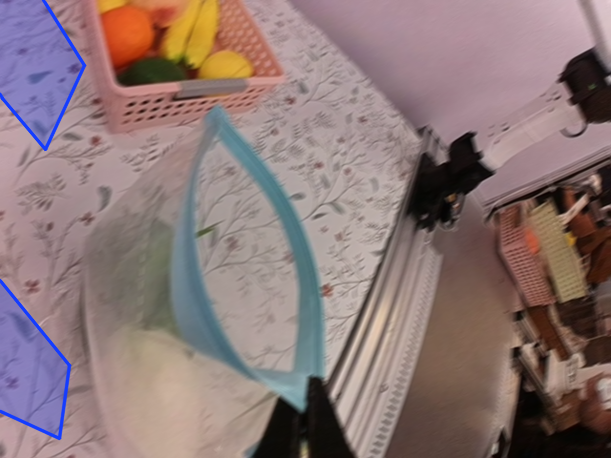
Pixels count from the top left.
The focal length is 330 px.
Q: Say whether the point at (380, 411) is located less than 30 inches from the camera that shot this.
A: yes
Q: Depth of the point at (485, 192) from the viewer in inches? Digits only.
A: 30.8
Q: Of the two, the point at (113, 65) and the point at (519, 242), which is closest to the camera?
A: point at (113, 65)
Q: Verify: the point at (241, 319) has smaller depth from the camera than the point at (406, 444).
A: yes
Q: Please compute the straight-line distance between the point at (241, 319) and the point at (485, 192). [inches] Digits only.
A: 29.4
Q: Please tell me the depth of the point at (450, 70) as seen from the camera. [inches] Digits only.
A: 24.9
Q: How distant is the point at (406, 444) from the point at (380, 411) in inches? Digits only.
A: 3.2
